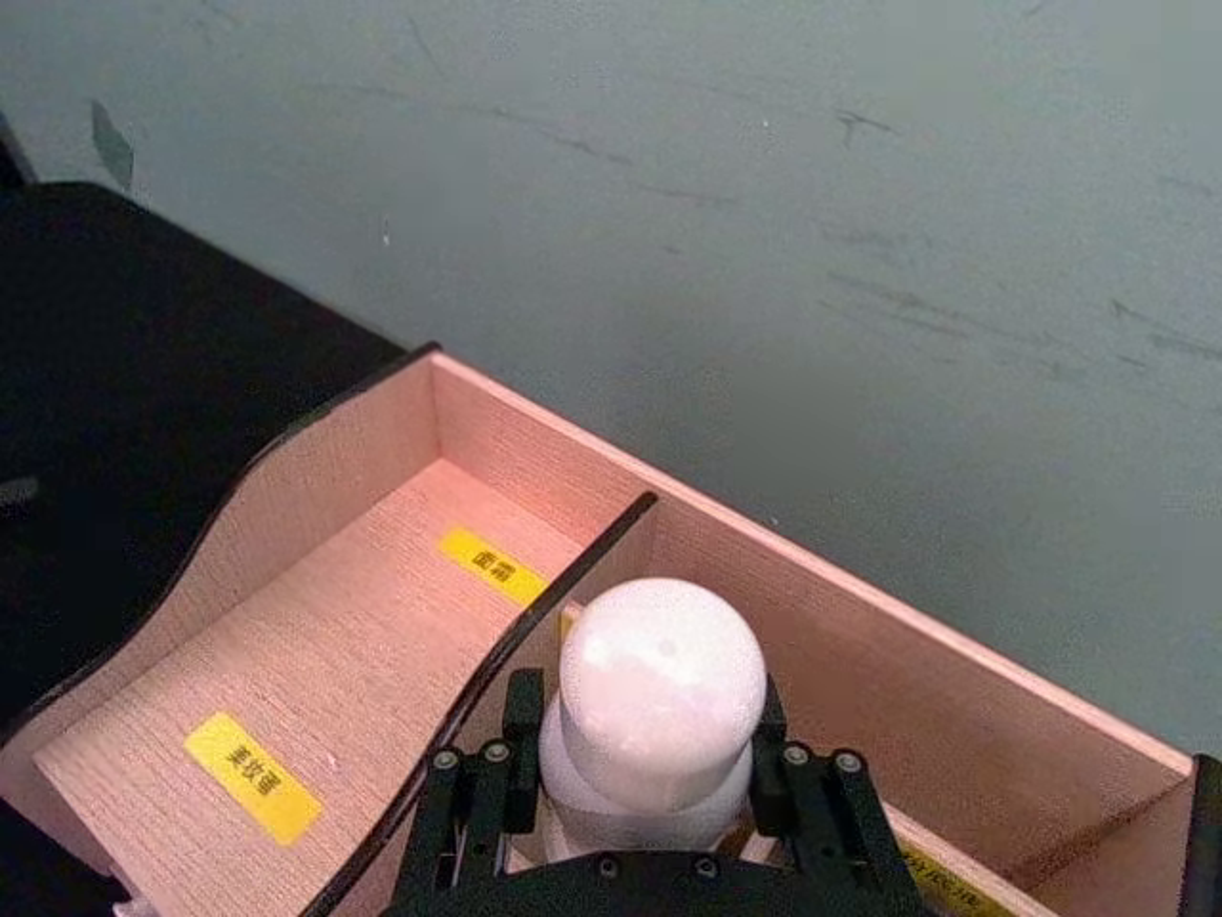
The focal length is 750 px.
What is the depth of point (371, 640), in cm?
25.9
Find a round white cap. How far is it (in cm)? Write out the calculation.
Position in the image: (663, 677)
Opposite edges: (662, 579), (662, 810)
Span in pixels = 810 - 579 = 231 px
True span ~ 3.8 cm
Depth = focal length * true span / span in pixels = 750 * 3.8 / 231 = 12.3 cm
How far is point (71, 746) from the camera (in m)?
0.226
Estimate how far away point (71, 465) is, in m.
0.425
